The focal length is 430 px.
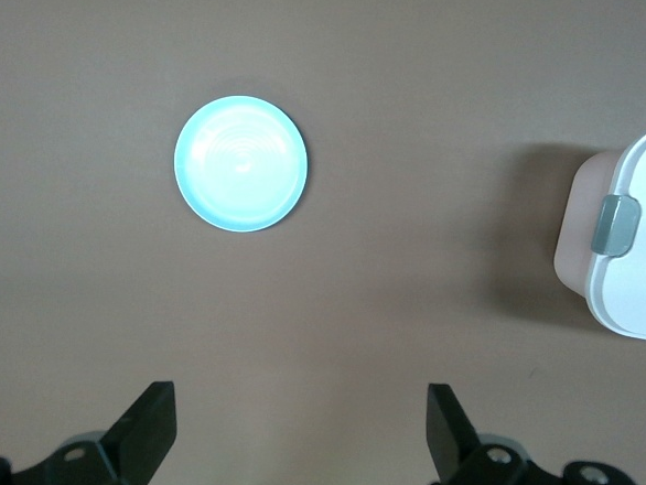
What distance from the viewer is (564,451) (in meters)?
0.656

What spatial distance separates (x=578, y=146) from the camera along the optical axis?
585 mm

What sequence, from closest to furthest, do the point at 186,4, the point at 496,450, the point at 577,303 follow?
the point at 496,450, the point at 186,4, the point at 577,303

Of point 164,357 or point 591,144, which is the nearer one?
point 591,144

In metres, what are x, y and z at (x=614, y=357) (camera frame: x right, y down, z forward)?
(0.438, 0.173, 0.630)

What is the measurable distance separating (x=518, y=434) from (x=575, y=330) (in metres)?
0.186

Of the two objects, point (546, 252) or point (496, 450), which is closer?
point (496, 450)

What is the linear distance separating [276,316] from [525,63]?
49.7 centimetres

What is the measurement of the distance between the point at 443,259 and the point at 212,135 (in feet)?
1.219

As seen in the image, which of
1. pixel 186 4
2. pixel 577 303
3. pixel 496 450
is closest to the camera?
pixel 496 450

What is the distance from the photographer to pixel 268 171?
598mm

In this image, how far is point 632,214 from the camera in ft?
1.464

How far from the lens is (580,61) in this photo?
0.568m

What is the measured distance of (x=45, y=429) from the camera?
682 millimetres

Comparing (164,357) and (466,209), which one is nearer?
(466,209)

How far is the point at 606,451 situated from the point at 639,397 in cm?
10.0

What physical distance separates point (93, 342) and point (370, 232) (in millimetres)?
457

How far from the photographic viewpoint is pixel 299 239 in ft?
2.035

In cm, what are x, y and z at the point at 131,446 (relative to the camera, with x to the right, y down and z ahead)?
(-5.3, 5.7, 11.8)

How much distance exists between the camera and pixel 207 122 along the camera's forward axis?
0.588 meters

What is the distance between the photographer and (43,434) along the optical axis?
68.3 centimetres

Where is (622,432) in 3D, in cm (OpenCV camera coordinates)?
(46.3, 29.4, 64.8)

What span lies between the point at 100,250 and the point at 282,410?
0.366m
